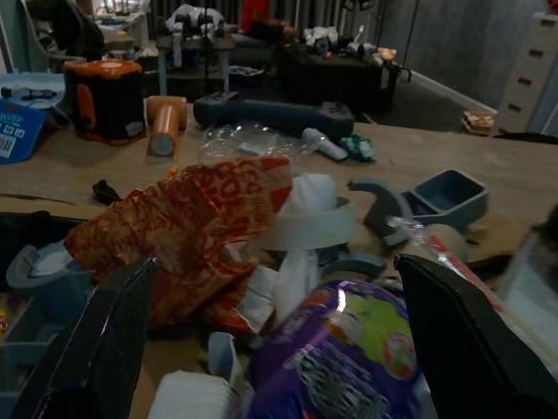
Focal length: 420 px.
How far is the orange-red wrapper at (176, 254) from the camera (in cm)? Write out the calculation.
Actual size ≈ 8.6 cm
Opposite edges: (173, 324), (180, 172)
Size in the image = √((180 - 173)² + (324 - 172)²) = 152 px
Depth = focal length · actual size / size in the image = 420 · 8.6 / 152 = 23.8 cm
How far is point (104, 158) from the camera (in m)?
0.471
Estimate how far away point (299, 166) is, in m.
0.466
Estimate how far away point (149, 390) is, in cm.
20.4
